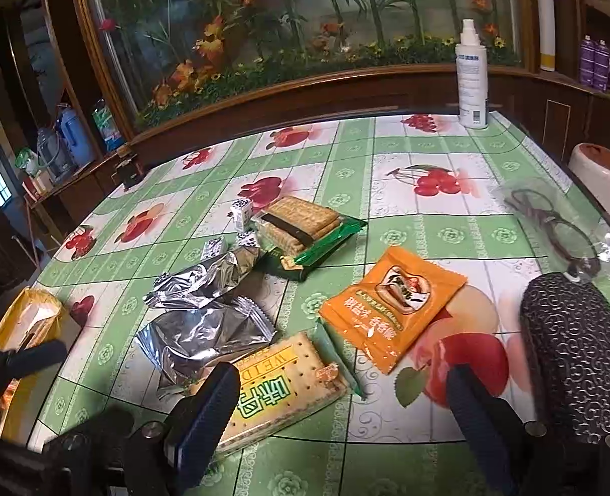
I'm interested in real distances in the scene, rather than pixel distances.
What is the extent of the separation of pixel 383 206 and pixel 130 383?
0.905 feet

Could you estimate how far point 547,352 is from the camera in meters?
0.111

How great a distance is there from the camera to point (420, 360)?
16.4 cm

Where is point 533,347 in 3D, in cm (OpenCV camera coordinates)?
(12.4, 5.2, 12.8)

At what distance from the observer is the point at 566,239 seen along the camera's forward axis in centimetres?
15.6

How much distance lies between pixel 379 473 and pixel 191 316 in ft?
0.517

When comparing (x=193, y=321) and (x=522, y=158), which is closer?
(x=193, y=321)

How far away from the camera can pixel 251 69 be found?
1.117 m

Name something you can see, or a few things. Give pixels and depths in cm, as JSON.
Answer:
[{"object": "black textured case", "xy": [584, 364], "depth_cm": 9.1}, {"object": "green end seal", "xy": [340, 361], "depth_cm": 16.5}, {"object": "green-and-white fruit-print tablecloth", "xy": [384, 485], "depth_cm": 11.6}, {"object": "orange foil sachet", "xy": [394, 306], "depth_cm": 18.5}, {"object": "crumpled silver foil wrappers", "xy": [205, 334], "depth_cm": 19.7}]

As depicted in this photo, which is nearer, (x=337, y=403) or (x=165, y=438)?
(x=165, y=438)

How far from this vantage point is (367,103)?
1.071m

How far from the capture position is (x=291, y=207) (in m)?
0.283

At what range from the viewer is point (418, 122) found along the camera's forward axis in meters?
0.444

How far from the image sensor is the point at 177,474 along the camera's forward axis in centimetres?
5.9

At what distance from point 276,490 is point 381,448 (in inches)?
2.44

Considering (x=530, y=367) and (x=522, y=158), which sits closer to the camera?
(x=530, y=367)

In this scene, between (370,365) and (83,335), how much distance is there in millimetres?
309

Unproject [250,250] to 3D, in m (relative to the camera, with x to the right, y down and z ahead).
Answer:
(-0.042, 0.002, 0.232)
